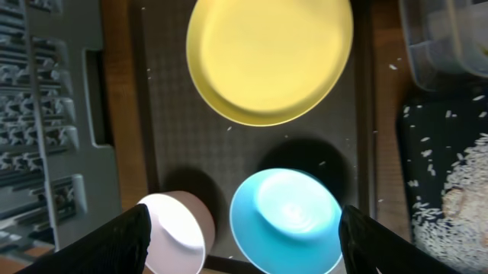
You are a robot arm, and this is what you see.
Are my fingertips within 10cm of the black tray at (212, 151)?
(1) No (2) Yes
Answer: (1)
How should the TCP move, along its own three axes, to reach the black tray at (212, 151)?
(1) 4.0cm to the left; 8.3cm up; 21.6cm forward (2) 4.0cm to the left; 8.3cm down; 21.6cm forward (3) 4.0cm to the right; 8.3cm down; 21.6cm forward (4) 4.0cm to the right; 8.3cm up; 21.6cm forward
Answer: (2)
